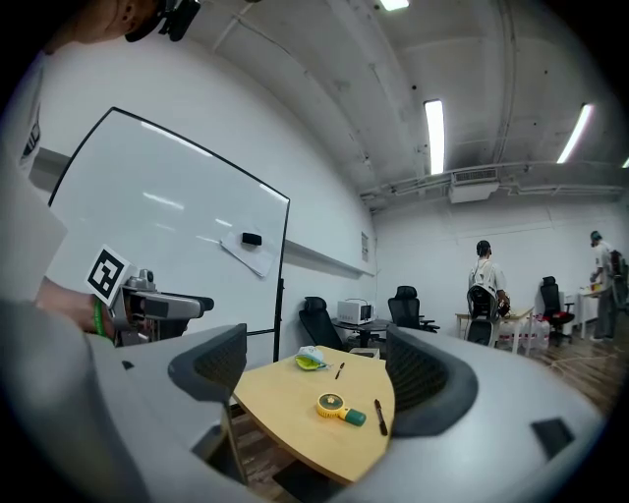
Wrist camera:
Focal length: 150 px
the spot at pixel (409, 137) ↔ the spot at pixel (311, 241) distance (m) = 2.155
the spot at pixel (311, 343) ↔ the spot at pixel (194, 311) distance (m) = 1.610
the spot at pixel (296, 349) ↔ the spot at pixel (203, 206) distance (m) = 1.409
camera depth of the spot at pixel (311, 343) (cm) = 148.5
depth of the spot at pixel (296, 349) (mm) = 1311
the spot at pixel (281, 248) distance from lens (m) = 0.936
